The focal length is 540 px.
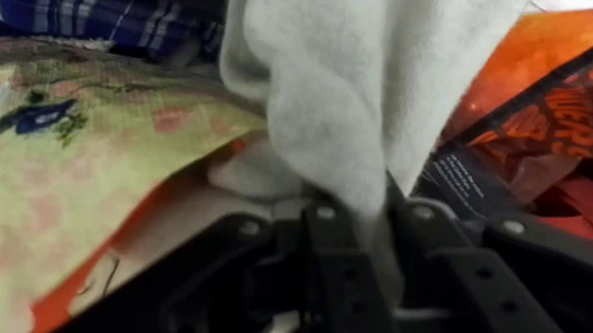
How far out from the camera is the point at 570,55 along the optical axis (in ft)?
1.374

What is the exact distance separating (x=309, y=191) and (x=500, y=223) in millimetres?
46

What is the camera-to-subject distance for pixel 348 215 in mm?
130

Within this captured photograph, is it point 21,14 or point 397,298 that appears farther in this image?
point 21,14

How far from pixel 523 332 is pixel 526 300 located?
1.1 centimetres

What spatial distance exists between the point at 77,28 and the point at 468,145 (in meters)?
0.315

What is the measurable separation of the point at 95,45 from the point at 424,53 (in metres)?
0.295

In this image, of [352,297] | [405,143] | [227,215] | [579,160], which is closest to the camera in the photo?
[352,297]

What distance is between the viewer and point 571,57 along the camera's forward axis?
0.419 m

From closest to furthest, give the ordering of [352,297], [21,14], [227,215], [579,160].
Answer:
[352,297] < [227,215] < [21,14] < [579,160]

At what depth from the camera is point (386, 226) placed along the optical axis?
0.143 meters

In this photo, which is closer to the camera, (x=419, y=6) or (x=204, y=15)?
(x=419, y=6)

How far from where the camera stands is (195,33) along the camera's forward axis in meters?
0.393

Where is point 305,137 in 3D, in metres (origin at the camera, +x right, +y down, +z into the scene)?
(0.002, -0.008, 0.147)

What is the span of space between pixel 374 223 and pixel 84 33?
0.300 meters

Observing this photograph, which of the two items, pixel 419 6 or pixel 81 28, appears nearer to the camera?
pixel 419 6

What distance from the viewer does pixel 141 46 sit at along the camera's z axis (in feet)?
1.299

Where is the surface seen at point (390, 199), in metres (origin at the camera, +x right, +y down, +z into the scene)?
(0.024, 0.008, 0.143)

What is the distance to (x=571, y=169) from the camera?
21.32 inches

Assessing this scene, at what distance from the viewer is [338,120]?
0.146 m

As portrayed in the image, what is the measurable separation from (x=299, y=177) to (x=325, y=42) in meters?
0.039

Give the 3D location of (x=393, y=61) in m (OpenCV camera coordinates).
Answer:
(0.029, -0.032, 0.164)

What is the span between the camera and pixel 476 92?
435 mm
